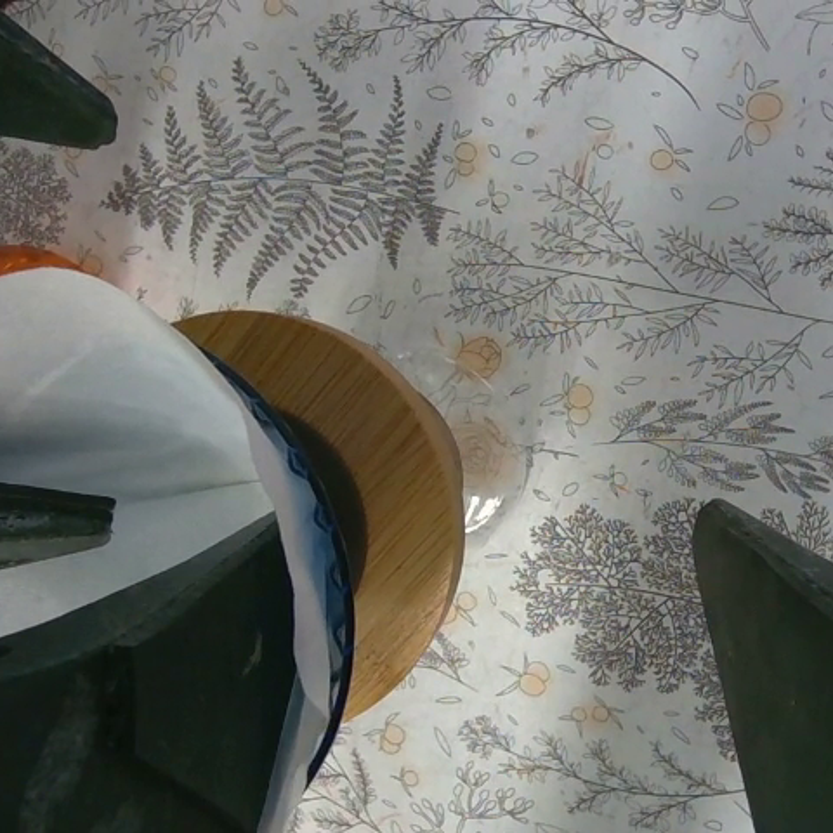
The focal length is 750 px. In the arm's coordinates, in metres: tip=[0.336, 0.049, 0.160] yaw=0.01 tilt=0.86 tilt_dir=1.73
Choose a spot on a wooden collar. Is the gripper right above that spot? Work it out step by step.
Wooden collar: at (384, 502)
Going straight down, the gripper lands at: (578, 457)
Offset right in the image ≈ -0.029 m
Offset up in the image ≈ 0.000 m
Image right, in the arm's axes = (cos(yaw), sin(yaw)) = (cos(0.01), sin(0.01)) = (1.000, 0.010)
Image up, in the arm's axes = (-sin(yaw), cos(yaw)) = (-0.010, 1.000)
Move = offset right × image right + offset up × image up = -0.029 × (1.000, 0.010) + 0.000 × (-0.010, 1.000) = (-0.029, 0.000) m
Target = tip + move = (0.336, 0.049) + (-0.029, 0.000) = (0.307, 0.049) m
Distance to move = √((-0.029)² + 0.000²) = 0.029 m
Lined up (within 0.02 m)? 0.029 ≥ 0.02, so no
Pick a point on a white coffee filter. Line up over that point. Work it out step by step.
White coffee filter: at (28, 391)
Going straight down, the gripper lands at: (578, 457)
Offset right in the image ≈ -0.067 m
Offset up in the image ≈ 0.025 m
Image right, in the arm's axes = (cos(yaw), sin(yaw)) = (cos(0.01), sin(0.01)) = (1.000, 0.010)
Image up, in the arm's axes = (-sin(yaw), cos(yaw)) = (-0.010, 1.000)
Move = offset right × image right + offset up × image up = -0.067 × (1.000, 0.010) + 0.025 × (-0.010, 1.000) = (-0.067, 0.024) m
Target = tip + move = (0.336, 0.049) + (-0.067, 0.024) = (0.269, 0.073) m
Distance to move = √((-0.067)² + 0.024²) = 0.071 m
Lined up before moving (within 0.02 m)? 0.071 ≥ 0.02, so no
